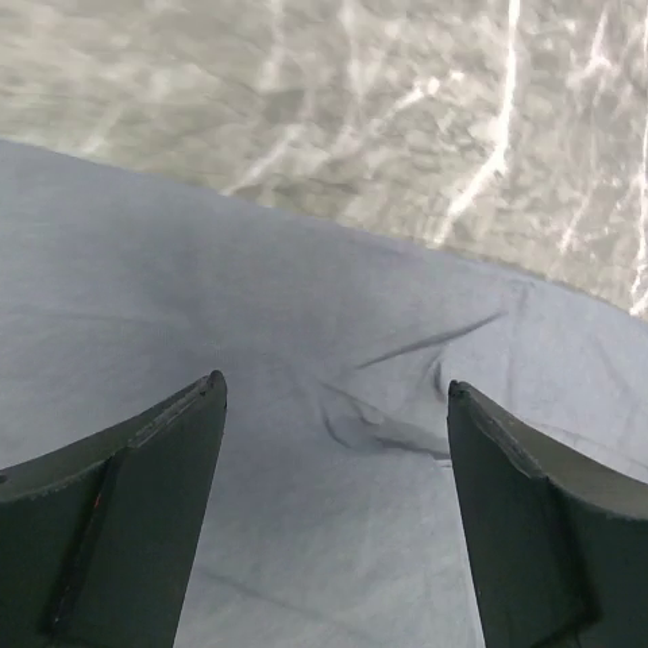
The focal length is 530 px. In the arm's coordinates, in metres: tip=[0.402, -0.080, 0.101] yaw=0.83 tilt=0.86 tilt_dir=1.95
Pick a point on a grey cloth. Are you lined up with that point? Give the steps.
Grey cloth: at (89, 286)
Where the gripper would land if lowered vertically: (249, 344)
Offset right in the image ≈ -0.061 m
Offset up in the image ≈ 0.025 m
Image right, in the arm's axes = (cos(yaw), sin(yaw)) = (cos(0.83), sin(0.83)) = (0.675, 0.738)
Image up, in the arm's axes = (-sin(yaw), cos(yaw)) = (-0.738, 0.675)
Move = offset right × image right + offset up × image up = -0.061 × (0.675, 0.738) + 0.025 × (-0.738, 0.675) = (-0.060, -0.028) m
Target = tip + move = (0.402, -0.080) + (-0.060, -0.028) = (0.342, -0.108) m
Length of the move = √((-0.060)² + (-0.028)²) = 0.066 m
Lined up (within 0.02 m)? 0.066 ≥ 0.02, so no
